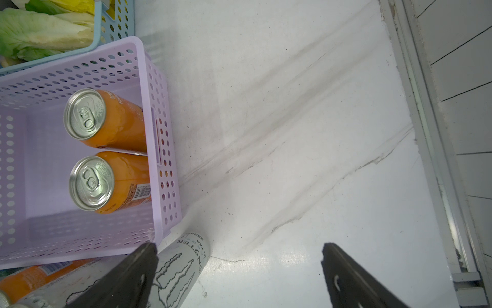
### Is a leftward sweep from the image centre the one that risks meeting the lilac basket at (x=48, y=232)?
Yes

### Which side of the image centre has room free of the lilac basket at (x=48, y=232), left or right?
Right

